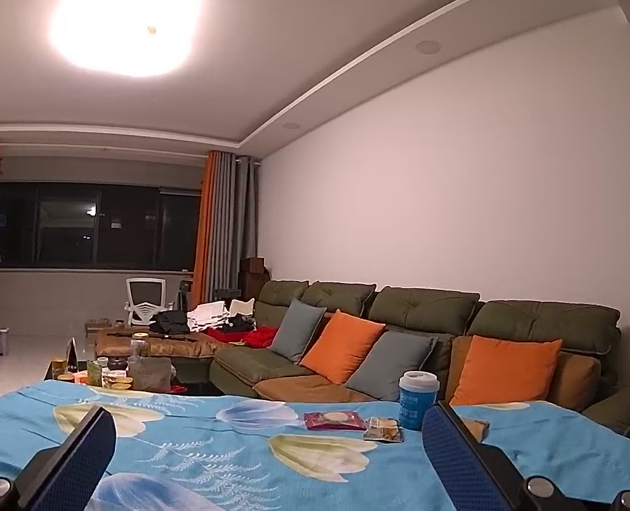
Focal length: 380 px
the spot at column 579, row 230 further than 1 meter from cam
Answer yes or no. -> Yes.
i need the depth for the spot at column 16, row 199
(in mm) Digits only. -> 3761
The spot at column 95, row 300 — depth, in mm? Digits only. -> 4390
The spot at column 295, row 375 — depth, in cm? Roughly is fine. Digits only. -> 204
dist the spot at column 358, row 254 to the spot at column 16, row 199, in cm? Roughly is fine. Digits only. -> 430
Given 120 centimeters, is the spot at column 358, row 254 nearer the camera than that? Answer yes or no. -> No.
